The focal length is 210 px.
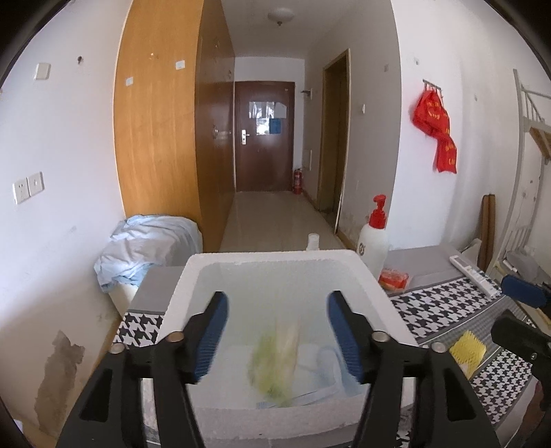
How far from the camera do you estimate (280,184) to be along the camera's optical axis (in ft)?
11.92

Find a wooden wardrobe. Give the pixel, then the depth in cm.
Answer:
(155,120), 93.3 cm

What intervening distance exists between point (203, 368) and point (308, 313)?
0.18m

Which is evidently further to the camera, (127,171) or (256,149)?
(256,149)

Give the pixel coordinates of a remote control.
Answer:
(473,275)

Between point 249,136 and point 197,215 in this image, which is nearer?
point 197,215

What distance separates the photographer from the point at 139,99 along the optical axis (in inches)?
33.22

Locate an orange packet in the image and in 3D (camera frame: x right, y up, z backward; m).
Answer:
(393, 278), at (0.234, -0.078, -0.377)

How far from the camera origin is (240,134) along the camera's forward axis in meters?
3.15

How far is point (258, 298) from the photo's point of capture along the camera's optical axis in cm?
21.5

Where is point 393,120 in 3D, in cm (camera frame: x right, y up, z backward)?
(74.7, 76.2, -105.4)

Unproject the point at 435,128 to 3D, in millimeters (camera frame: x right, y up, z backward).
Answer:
(996, 698, -920)

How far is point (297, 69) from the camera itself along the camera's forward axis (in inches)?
106.35

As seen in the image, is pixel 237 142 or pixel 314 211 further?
pixel 237 142

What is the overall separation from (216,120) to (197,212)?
970 mm

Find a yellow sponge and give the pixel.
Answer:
[468, 350]

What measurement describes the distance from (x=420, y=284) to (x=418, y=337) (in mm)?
158

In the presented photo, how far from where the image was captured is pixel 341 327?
8.7cm

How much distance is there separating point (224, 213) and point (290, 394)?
216.8 centimetres

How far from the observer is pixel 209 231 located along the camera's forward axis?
58.78 inches

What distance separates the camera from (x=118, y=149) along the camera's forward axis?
0.96 metres

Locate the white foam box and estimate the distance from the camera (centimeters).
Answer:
(275, 261), 20.0 centimeters

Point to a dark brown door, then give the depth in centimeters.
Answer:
(263, 138), 323.5 centimeters
